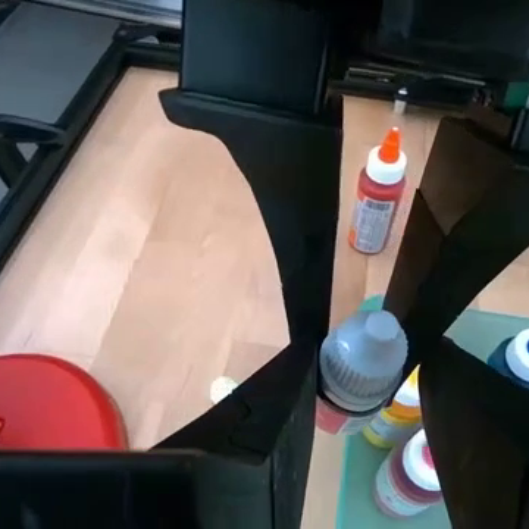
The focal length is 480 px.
<question>I need the width of the taller orange-capped red bottle. Give it in millimeters.</question>
<answer>It's about 33 millimeters across.</answer>
<question>Give me the depth of the taller orange-capped red bottle. Give it in millimeters.</question>
<answer>I'd say 345 millimeters.</answer>
